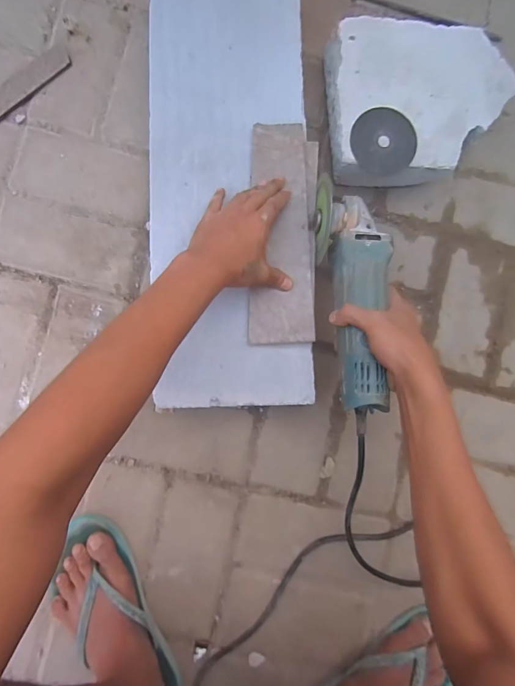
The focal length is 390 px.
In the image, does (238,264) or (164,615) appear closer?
(238,264)

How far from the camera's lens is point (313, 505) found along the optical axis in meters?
0.55

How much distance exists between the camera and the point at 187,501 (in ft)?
1.76

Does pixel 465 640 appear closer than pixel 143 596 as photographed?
Yes

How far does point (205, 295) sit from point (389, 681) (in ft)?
1.69

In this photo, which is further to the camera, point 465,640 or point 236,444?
point 236,444

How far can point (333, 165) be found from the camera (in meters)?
0.55

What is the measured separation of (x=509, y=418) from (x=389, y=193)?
373mm

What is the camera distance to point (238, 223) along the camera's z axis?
0.41 metres

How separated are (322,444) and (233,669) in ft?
1.04

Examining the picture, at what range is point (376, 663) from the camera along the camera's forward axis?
49.6cm

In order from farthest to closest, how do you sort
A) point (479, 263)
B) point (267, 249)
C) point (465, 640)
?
point (479, 263) → point (267, 249) → point (465, 640)

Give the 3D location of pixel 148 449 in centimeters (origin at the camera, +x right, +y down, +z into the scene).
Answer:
(-15.1, 14.6, 53.5)

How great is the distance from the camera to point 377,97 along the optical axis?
1.658 feet

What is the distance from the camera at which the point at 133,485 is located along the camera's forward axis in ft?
1.73

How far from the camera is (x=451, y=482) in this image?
0.36 m

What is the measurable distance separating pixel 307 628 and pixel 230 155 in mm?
629

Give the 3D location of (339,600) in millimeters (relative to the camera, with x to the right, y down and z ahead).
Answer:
(112, 352, 541)

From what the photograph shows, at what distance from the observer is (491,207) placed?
59.5cm

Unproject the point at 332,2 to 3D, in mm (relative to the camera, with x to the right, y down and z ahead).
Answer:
(111, -508, 580)

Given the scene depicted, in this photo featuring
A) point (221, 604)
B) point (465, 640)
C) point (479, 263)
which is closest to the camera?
point (465, 640)

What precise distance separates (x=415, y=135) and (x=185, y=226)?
1.064 ft

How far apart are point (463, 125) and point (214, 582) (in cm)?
69.0
